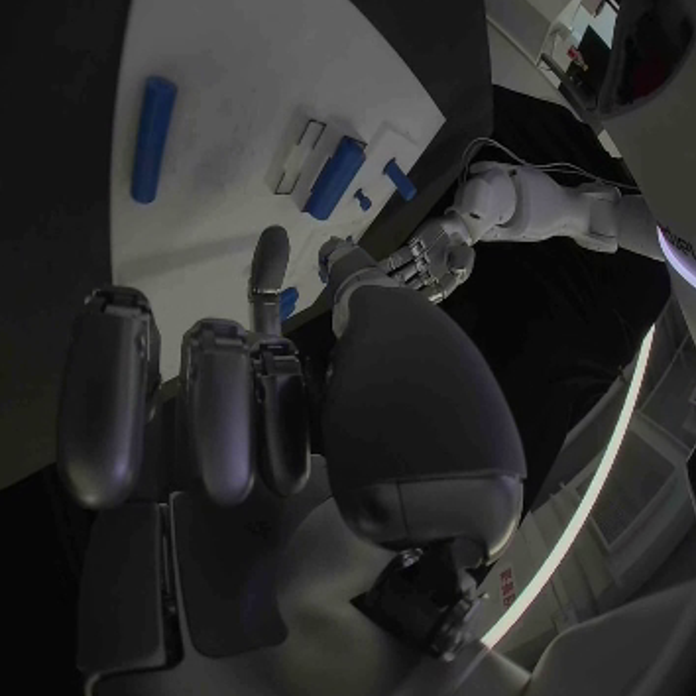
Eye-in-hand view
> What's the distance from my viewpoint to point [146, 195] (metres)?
0.088 metres.
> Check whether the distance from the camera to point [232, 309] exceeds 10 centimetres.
Yes.
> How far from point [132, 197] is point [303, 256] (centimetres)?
23.8 centimetres.
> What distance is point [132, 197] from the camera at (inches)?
3.4 inches.
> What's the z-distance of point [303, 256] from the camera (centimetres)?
31.7 centimetres.
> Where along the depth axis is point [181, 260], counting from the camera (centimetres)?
15.8 centimetres.
